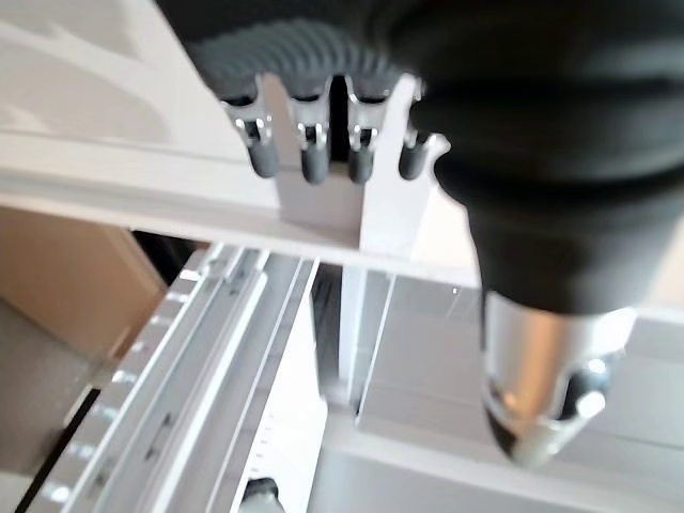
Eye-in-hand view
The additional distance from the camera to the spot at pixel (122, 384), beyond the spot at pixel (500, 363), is 291 millimeters.
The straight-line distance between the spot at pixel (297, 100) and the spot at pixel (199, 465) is 349 millimeters.
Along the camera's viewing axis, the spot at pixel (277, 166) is 165 millimeters out.
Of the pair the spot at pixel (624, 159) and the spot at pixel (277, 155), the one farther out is the spot at pixel (277, 155).
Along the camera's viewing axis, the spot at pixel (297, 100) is 127 millimeters out.
